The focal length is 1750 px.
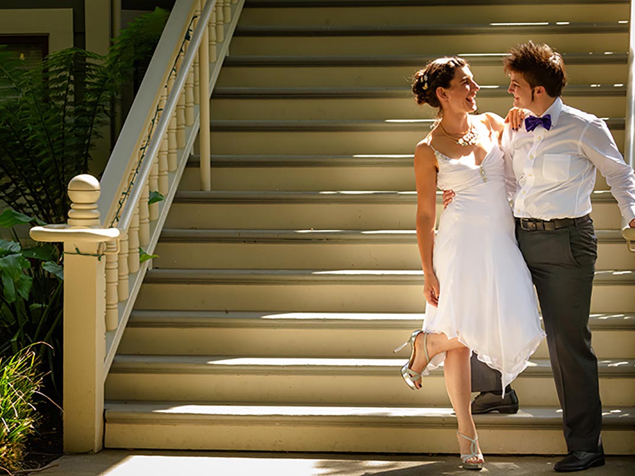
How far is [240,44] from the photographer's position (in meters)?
12.0

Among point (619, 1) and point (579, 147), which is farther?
point (619, 1)

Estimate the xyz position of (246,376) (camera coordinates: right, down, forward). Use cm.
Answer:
(-33, 66, 827)

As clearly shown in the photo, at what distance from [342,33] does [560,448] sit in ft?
16.5

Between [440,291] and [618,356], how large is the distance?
1532 mm

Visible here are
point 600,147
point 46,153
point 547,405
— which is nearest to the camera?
point 600,147

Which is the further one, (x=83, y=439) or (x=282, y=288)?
(x=282, y=288)

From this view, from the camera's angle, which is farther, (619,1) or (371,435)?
(619,1)

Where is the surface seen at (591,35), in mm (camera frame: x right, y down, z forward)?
(1814, -1339, 11612)

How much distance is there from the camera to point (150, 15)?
11.1 meters

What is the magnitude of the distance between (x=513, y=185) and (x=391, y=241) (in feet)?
6.82

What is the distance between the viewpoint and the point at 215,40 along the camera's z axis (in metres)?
11.1

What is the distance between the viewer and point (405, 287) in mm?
8979

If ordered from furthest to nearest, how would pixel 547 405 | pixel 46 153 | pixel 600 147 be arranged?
pixel 46 153 → pixel 547 405 → pixel 600 147

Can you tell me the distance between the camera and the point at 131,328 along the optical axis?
8683mm

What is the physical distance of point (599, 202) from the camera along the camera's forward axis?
953 cm

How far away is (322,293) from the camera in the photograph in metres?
9.06

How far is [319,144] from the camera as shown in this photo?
420 inches

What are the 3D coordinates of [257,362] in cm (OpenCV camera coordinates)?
(-28, 60, 836)

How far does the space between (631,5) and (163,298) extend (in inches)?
119

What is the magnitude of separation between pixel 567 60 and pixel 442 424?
4.10 meters

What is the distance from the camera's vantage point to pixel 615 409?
7.89 metres

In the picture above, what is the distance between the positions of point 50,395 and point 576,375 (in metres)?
2.86
